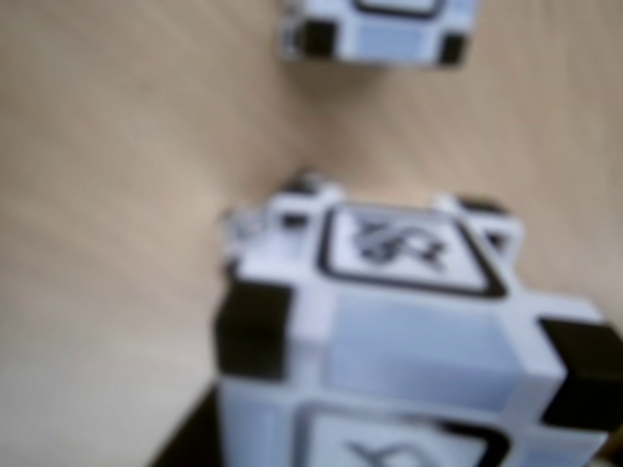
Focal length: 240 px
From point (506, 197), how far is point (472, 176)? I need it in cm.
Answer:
2.3
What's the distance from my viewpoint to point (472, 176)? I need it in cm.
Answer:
12.9
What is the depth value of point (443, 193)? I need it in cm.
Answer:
13.4
